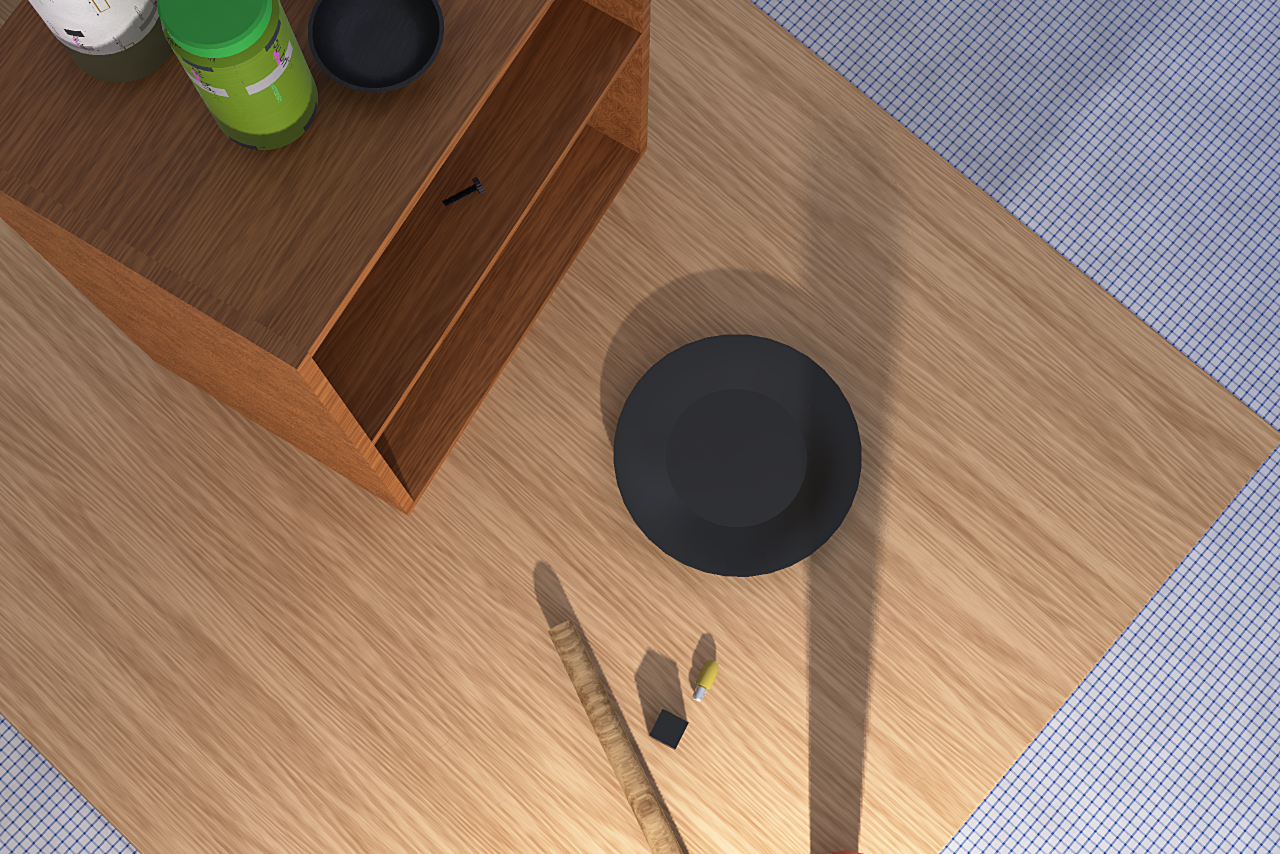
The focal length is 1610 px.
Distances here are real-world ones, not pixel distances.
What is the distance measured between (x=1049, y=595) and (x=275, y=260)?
834 millimetres

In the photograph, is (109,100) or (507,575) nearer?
(109,100)

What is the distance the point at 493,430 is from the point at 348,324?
289 millimetres

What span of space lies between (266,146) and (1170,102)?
1.663 metres

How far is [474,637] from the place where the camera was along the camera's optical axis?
4.952ft

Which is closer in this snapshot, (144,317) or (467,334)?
(144,317)

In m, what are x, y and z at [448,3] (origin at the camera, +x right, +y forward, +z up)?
(-0.129, 1.078, 0.284)

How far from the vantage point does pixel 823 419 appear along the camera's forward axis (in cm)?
154.7

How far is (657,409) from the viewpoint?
155.0 cm

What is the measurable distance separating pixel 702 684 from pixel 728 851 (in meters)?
0.152

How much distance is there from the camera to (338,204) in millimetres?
1045

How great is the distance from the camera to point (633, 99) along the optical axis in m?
1.493

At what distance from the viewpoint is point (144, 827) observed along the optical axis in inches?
57.79

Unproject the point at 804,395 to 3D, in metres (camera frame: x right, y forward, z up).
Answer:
(0.159, 1.553, 0.030)

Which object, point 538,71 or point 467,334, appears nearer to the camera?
point 538,71

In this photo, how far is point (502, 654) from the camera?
4.941 ft

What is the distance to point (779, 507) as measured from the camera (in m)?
1.536
